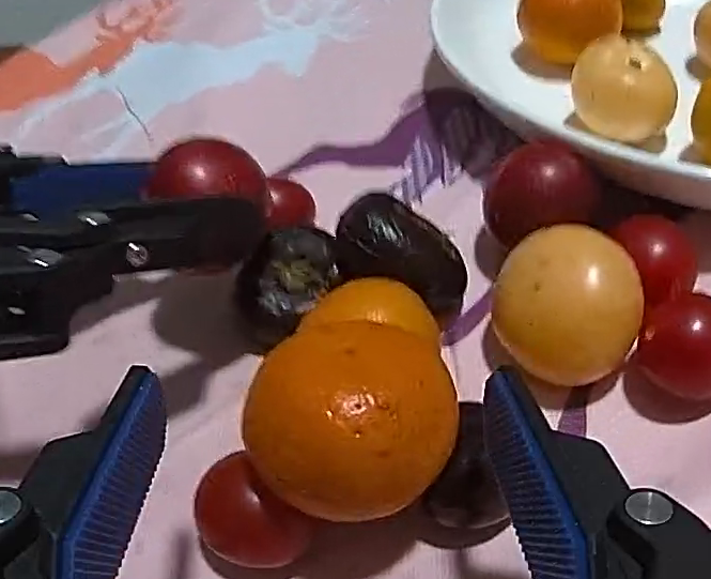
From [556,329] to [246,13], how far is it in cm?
30.8

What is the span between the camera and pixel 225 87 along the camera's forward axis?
328 mm

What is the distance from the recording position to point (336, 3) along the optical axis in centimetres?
38.4

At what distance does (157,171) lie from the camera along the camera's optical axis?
18.4cm

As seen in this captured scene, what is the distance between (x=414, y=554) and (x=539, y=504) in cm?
7.2

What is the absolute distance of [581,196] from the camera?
187mm

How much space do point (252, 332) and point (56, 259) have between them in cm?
9.6

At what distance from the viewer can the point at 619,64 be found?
21.2 centimetres

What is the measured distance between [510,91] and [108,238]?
18.7 centimetres

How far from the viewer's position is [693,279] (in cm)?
17.5

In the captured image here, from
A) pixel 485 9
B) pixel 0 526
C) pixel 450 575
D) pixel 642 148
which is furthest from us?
pixel 485 9

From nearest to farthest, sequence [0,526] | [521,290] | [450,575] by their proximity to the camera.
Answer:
[0,526] < [450,575] < [521,290]

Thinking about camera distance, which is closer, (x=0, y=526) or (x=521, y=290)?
(x=0, y=526)

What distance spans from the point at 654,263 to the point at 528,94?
11.6cm

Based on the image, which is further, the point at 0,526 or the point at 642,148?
the point at 642,148

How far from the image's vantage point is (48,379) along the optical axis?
0.691 ft

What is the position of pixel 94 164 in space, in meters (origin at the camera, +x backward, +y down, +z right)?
(-0.191, -0.038, -0.081)

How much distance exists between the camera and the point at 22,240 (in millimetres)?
122

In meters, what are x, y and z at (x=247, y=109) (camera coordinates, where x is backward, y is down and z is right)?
(-0.310, -0.087, -0.053)

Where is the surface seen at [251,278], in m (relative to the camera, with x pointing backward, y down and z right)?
(-0.203, -0.003, -0.032)

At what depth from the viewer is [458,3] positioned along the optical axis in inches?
11.32

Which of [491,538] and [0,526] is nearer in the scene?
[0,526]
